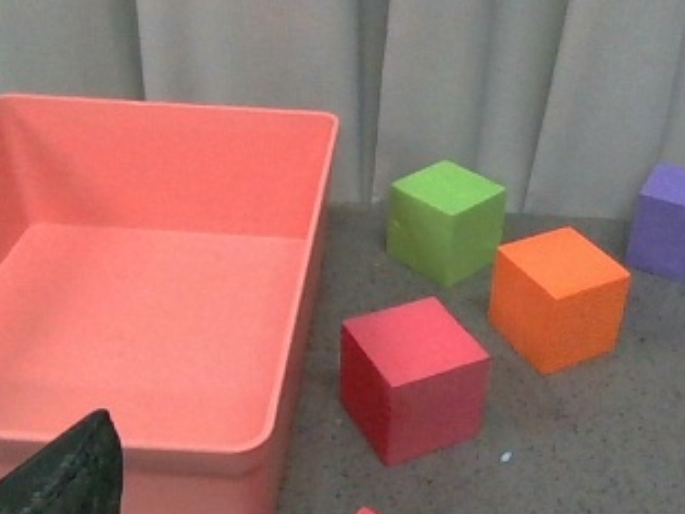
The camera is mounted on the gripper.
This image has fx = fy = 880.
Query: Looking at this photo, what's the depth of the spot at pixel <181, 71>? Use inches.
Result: I'd say 27.3 inches.
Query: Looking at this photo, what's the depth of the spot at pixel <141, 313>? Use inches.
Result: I'd say 23.1 inches.
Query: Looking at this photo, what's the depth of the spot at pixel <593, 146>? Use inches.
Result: I'd say 26.9 inches.
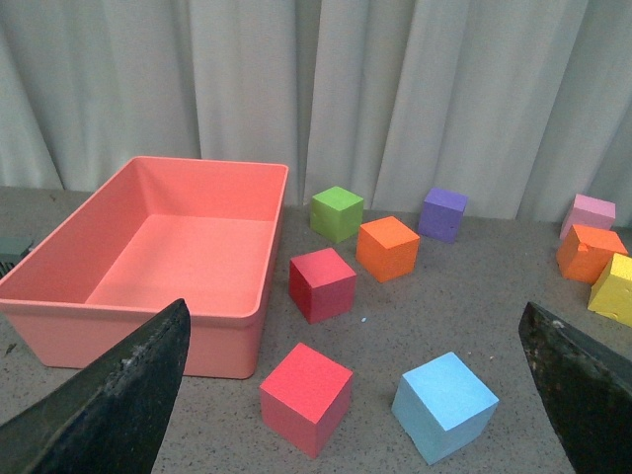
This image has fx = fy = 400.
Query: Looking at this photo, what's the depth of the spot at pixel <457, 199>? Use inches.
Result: I'd say 24.8 inches.
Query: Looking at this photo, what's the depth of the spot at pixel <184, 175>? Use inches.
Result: I'd say 24.7 inches.
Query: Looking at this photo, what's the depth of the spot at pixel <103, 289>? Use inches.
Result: I'd say 20.0 inches.
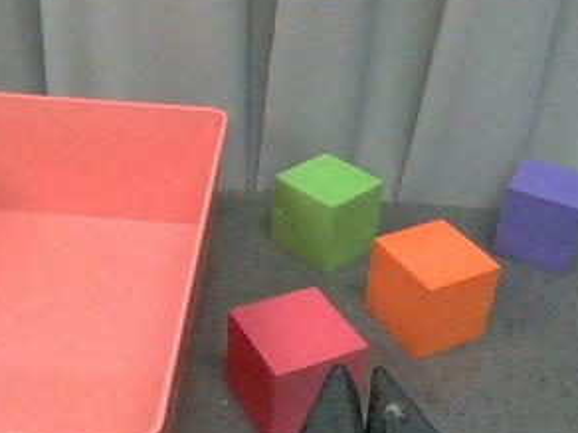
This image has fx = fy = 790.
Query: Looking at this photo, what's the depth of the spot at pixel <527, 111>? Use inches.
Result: I'd say 26.0 inches.
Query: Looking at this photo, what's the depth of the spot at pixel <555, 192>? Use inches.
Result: I'd say 23.8 inches.
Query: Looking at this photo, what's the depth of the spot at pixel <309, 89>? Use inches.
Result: I'd say 25.7 inches.
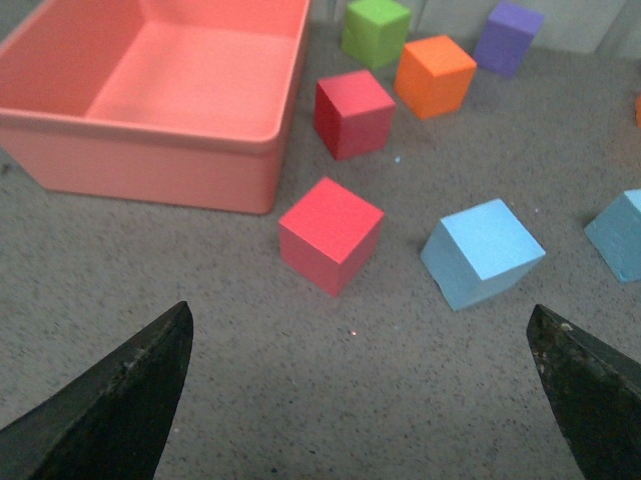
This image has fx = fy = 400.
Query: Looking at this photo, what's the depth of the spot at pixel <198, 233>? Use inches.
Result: I'd say 14.2 inches.
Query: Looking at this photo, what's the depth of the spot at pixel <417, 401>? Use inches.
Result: I'd say 11.5 inches.
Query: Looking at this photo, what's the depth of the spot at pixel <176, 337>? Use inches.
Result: I'd say 3.5 inches.
